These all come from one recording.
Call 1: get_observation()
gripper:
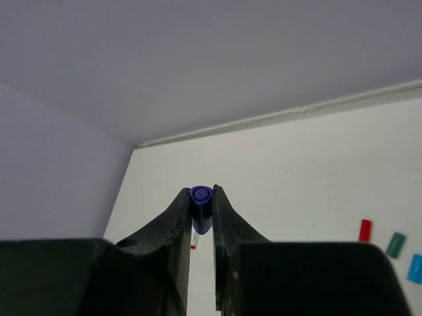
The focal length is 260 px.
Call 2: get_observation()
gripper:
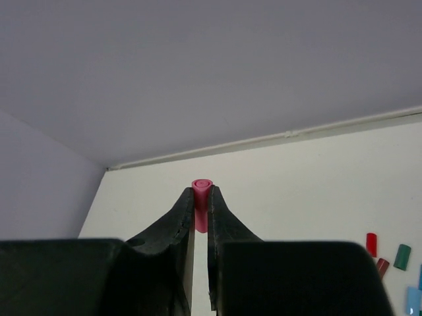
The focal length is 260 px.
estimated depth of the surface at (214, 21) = 34.2 cm
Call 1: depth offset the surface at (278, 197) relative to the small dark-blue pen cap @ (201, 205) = 31.9 cm
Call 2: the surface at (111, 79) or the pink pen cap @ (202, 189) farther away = the surface at (111, 79)
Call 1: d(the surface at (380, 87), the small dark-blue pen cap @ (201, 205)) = 39.1 cm
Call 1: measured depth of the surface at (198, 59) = 42.1 cm
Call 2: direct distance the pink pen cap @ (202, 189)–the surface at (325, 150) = 38.5 cm
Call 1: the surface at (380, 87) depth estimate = 38.7 cm
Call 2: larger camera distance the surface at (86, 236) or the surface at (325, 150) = the surface at (86, 236)
